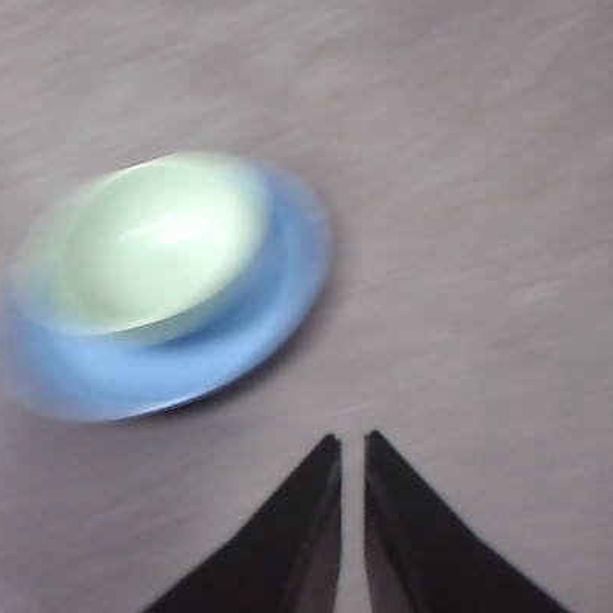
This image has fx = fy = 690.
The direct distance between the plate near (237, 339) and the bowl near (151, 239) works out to 10 centimetres.
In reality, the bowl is 18 centimetres wide.
